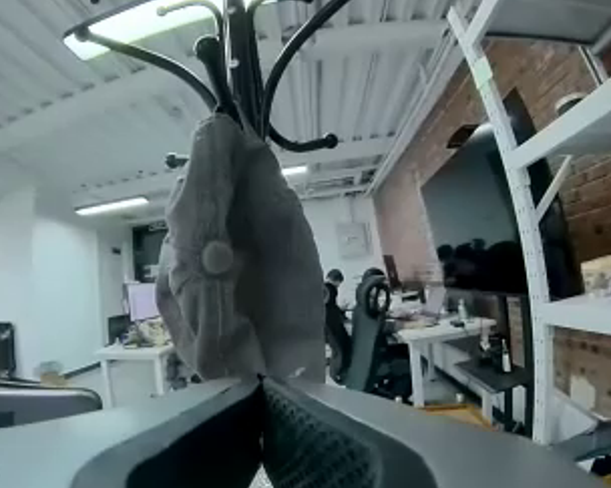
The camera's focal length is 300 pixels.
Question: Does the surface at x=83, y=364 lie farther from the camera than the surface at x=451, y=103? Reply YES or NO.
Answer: YES

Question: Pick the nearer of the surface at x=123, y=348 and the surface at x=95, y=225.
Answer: The surface at x=123, y=348, by the look of it.

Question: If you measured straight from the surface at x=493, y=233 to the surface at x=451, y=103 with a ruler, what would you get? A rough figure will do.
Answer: Best guess: 1.4 m.

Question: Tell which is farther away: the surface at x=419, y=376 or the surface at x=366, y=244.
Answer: the surface at x=366, y=244

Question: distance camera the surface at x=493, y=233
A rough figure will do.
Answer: Approximately 1.3 m.

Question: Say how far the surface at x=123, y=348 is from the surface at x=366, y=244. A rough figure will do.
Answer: Approximately 4.0 m.

